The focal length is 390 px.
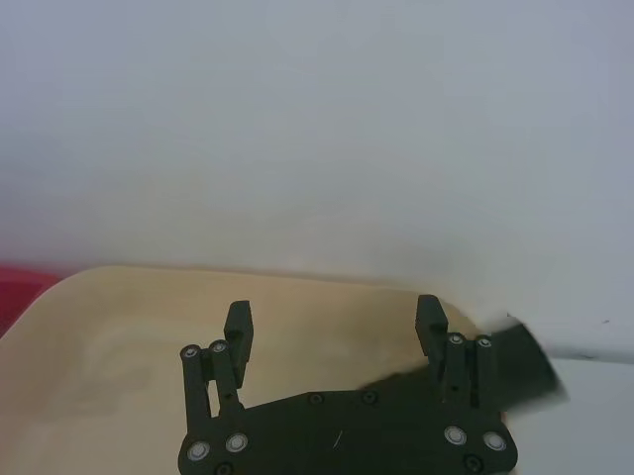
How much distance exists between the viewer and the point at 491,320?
0.316 metres

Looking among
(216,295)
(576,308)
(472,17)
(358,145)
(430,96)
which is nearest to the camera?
(472,17)

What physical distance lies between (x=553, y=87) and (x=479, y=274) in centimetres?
13.9

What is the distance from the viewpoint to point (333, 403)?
113 mm

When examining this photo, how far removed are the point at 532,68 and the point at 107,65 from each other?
0.761ft

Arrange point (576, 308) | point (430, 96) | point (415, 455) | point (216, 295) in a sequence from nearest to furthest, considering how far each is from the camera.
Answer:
point (415, 455) → point (430, 96) → point (576, 308) → point (216, 295)

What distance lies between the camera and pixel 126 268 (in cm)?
33.5

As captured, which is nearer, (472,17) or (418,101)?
(472,17)

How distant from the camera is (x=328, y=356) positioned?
0.336m

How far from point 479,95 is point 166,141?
0.633ft

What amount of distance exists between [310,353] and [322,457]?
0.247 meters

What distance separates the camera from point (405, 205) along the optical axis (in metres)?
0.253

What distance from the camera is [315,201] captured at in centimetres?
26.9

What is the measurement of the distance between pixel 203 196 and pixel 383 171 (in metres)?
0.135

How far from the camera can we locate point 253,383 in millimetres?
324

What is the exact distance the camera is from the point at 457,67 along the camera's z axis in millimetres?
187

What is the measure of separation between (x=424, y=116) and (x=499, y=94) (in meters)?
0.037

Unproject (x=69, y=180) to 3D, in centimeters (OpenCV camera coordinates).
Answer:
(-19.4, -4.4, 30.1)

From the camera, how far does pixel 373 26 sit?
0.599 feet

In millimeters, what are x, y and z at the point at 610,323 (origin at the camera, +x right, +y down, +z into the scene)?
(230, 68, 304)

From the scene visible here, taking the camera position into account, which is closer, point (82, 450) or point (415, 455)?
point (415, 455)

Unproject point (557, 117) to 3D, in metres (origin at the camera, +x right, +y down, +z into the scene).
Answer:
(0.120, -0.061, 0.194)

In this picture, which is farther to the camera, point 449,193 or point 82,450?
point 82,450
